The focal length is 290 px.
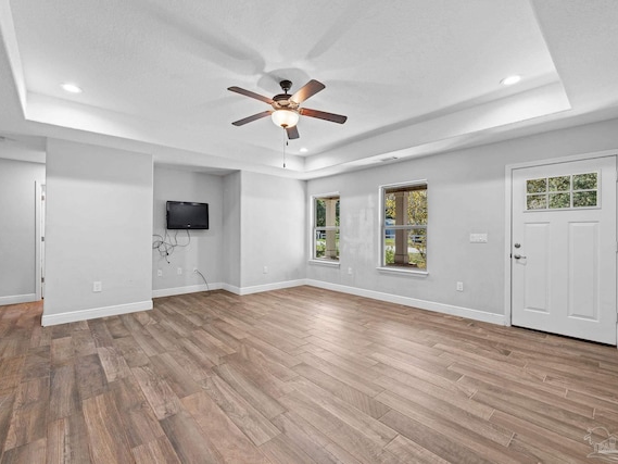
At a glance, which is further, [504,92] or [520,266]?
[520,266]

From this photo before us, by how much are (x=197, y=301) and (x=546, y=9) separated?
5.22 meters

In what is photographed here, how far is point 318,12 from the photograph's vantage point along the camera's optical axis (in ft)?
6.60

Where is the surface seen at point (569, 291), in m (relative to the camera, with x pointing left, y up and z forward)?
(-2.98, -0.69, 3.48)

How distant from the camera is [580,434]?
184cm

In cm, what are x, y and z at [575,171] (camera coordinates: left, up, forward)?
(-302, 69, 346)

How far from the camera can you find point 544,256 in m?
3.65

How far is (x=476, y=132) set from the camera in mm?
3565

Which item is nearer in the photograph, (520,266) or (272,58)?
(272,58)

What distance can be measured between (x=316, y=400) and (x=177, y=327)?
2.30m

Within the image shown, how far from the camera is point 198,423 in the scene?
1830 millimetres

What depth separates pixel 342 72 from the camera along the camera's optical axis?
278 centimetres

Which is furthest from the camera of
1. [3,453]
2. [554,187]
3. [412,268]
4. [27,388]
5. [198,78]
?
[412,268]

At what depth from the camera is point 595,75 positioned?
7.77ft

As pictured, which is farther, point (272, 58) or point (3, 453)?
point (272, 58)

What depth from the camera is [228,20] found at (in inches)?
80.9

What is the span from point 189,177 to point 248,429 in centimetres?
489

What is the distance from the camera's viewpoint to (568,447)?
67.8 inches

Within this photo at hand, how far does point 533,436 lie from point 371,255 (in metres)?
3.73

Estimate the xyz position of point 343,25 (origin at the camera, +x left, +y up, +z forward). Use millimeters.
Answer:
(-247, 1502, 2138)

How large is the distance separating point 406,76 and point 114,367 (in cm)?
382

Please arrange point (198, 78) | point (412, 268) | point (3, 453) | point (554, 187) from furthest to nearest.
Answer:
point (412, 268) > point (554, 187) > point (198, 78) > point (3, 453)

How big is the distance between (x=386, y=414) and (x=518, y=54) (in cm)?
301
